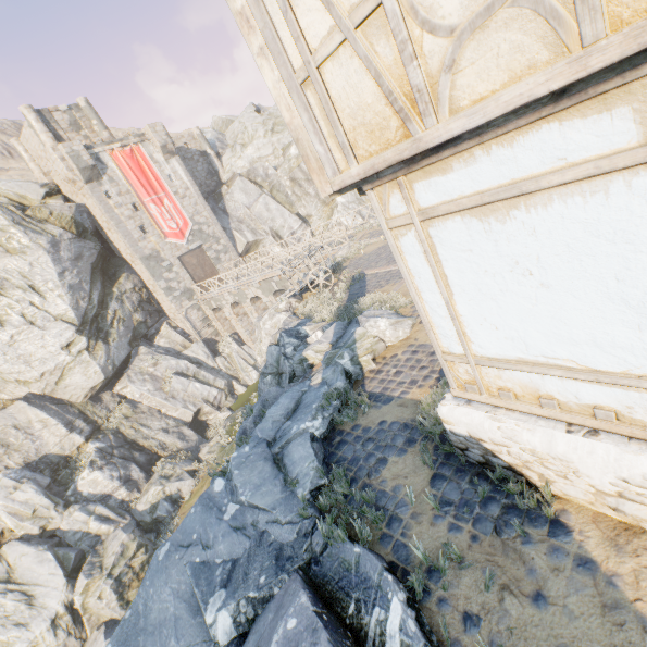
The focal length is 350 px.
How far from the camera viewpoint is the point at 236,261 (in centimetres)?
3620

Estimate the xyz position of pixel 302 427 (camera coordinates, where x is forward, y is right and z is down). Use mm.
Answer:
(6691, -390, 2001)

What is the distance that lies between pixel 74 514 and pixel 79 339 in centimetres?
1125

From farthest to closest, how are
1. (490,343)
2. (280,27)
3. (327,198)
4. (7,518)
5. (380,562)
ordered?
(327,198) → (7,518) → (380,562) → (490,343) → (280,27)

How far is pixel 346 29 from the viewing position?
2.59 metres

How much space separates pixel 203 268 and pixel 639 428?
3436 centimetres

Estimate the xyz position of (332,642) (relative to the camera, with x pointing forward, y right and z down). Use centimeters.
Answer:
(294, 8, 268)

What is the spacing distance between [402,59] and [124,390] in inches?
1177

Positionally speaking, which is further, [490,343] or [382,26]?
[490,343]

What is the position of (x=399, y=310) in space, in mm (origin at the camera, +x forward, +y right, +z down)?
(10051, 2213, -380)

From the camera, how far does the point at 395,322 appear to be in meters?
8.67

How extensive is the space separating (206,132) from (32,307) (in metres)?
28.3

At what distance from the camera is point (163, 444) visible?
25.4 meters

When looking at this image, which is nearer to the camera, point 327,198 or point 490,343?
point 490,343

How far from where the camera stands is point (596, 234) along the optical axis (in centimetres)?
243

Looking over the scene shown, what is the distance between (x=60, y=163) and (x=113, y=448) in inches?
835

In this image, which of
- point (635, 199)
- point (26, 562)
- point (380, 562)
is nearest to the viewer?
point (635, 199)

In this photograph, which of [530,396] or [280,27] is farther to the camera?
[530,396]

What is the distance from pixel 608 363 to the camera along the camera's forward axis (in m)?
2.92

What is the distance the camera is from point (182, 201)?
32.6 metres

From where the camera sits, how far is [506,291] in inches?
126

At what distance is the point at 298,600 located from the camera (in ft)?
10.8

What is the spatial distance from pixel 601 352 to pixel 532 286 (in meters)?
0.79
